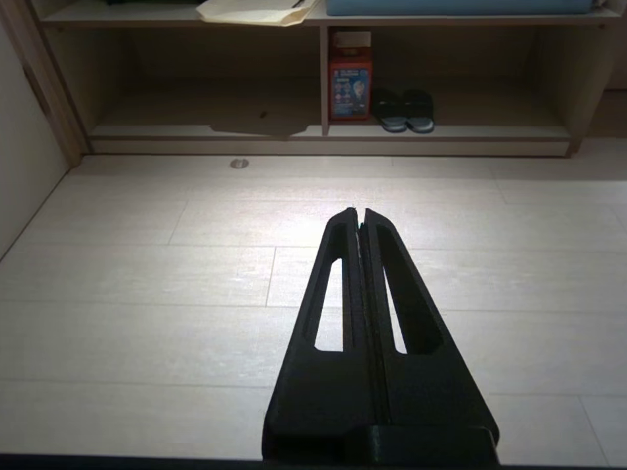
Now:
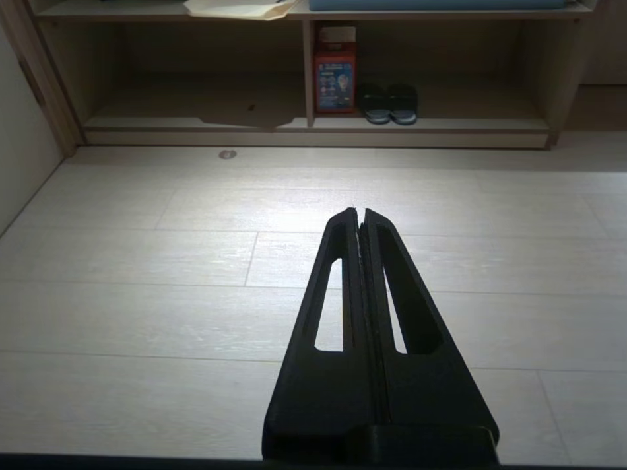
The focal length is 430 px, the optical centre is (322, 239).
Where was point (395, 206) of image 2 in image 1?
[416, 218]
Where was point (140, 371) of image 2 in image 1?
[160, 401]
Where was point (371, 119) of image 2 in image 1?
[387, 127]
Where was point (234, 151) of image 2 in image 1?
[246, 160]
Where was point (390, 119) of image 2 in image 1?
[407, 127]
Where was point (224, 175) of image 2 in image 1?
[237, 186]
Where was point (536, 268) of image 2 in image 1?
[567, 285]
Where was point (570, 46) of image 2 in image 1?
[595, 52]
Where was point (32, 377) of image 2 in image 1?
[45, 408]
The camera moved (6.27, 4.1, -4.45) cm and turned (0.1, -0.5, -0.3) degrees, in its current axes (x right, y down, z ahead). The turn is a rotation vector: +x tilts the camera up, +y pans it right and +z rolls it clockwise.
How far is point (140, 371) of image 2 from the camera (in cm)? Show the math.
Match in image 1: (160, 401)
Lens distortion: small
Without the rotation = (160, 401) rotated by (-0.1, 0.5, 0.3) degrees = (163, 400)
Shift in y = 400 - 371 = 29 px
Pixels from centre = 400 - 239 = 161 px
Depth = (focal length * move down - pixels from centre * move ahead) / shift = (430 * 4.1 - 161 * (-4.45)) / 29 = (1763 - (-716.45)) / 29 = 2479.45 / 29 = 85.5 cm
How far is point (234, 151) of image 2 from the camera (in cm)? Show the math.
Match in image 1: (246, 160)
Lens distortion: small
Without the rotation = (246, 160) rotated by (-0.1, 0.5, 0.3) degrees = (250, 161)
Shift in x = 250 - 234 = 16 px
Pixels from centre = 250 - 322 = -72 px
Depth = (focal length * move right - pixels from centre * move ahead) / shift = (430 * 6.27 - (-72) * (-4.45)) / 16 = (2696.1 - 320.4) / 16 = 2375.7 / 16 = 148.5 cm
